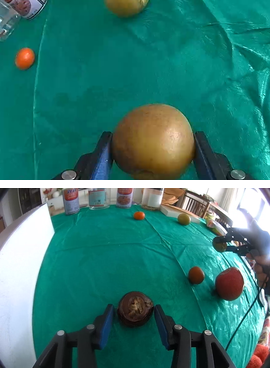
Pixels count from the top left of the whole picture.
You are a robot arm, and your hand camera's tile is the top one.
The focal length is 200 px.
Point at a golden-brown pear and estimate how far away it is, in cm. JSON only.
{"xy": [152, 143], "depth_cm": 9.3}
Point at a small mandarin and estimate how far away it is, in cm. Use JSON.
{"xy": [24, 58], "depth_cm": 24.4}
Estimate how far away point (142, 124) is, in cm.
9.8
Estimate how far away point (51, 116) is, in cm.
20.7
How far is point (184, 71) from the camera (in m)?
0.170
